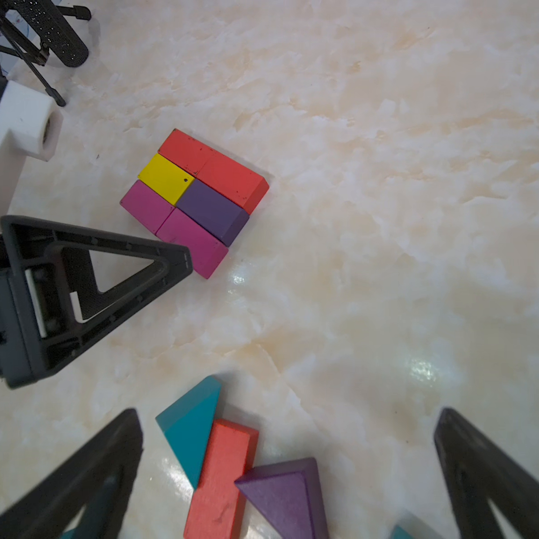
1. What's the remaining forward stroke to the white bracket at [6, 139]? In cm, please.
approximately 9.9 centimeters
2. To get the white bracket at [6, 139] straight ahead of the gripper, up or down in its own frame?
up
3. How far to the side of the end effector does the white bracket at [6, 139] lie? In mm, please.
145 millimeters left
